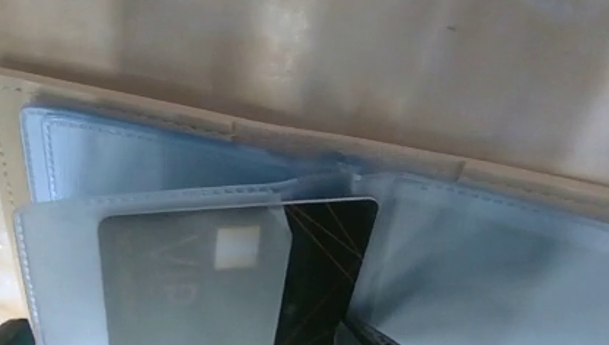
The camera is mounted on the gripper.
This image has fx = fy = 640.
Between the surface at 406,339 and the surface at 518,72, the lens is nearest to the surface at 518,72.
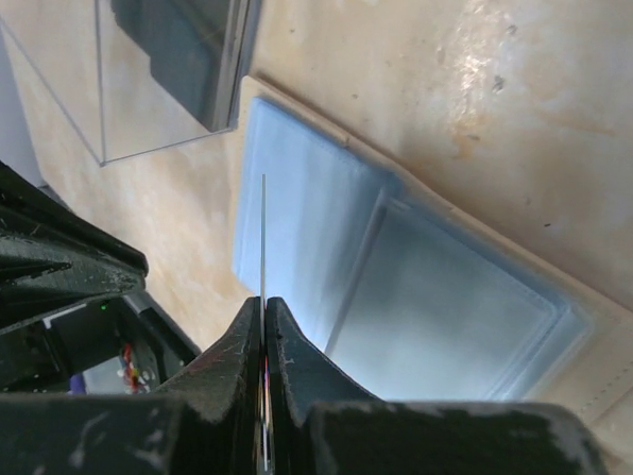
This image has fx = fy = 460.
Between the surface at 391,309 and the surface at 0,55, the lens is nearest to the surface at 391,309.
